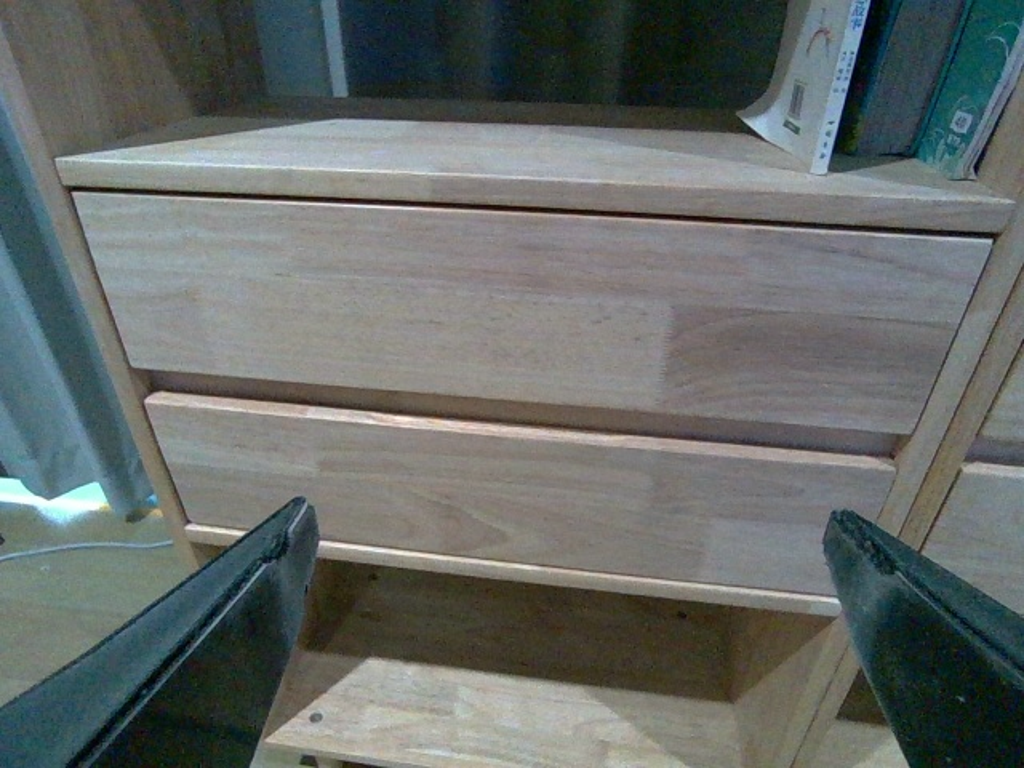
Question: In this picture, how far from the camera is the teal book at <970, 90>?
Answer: 0.363 metres

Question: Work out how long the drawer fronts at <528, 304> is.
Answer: 0.548 metres

